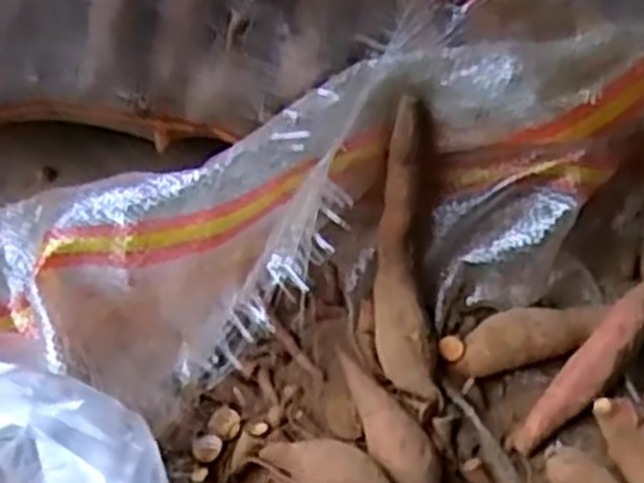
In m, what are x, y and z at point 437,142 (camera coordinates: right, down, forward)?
(0.063, -0.054, 0.490)

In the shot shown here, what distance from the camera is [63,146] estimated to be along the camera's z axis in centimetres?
55.9

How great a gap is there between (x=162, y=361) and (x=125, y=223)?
0.282 feet

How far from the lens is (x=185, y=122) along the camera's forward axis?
20.27 inches

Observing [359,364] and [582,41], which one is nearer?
[582,41]

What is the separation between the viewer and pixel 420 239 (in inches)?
20.10

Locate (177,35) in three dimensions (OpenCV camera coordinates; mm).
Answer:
(-74, -105, 452)

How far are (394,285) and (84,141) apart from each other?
220 mm

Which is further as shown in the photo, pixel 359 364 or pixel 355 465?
pixel 359 364

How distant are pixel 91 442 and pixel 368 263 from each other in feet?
0.72

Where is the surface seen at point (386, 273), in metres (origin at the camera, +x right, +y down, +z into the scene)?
(0.037, 0.018, 0.505)

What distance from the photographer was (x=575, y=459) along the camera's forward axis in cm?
47.1

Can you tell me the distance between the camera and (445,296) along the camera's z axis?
51.6 cm

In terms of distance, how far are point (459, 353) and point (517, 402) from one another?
0.151 feet

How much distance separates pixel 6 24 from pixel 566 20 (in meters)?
0.29

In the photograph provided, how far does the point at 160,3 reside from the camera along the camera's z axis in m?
0.44

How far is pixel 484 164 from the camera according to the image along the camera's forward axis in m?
0.50

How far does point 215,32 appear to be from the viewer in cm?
45.3

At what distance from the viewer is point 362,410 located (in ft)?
1.57

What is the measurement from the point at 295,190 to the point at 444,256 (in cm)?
10.4
